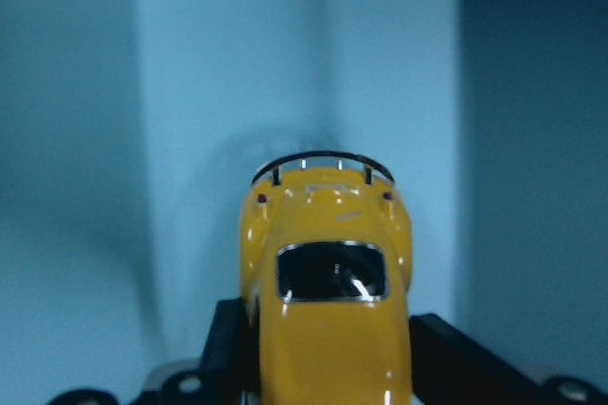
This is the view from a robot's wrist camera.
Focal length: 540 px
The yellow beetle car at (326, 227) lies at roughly 13.7 cm from the camera.
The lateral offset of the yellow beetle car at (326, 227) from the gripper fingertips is 0.2 cm to the left.
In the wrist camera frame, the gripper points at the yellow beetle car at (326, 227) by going up.
